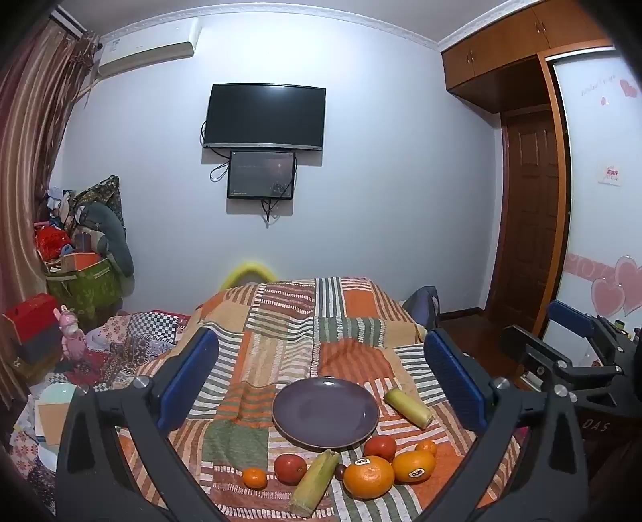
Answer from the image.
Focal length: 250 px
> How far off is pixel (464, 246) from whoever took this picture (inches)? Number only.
73.5
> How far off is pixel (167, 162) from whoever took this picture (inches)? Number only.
48.7
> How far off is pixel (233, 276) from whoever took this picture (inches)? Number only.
58.0
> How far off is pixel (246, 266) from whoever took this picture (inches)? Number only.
58.5
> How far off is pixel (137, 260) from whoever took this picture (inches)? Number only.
51.9
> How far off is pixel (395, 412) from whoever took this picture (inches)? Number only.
15.1
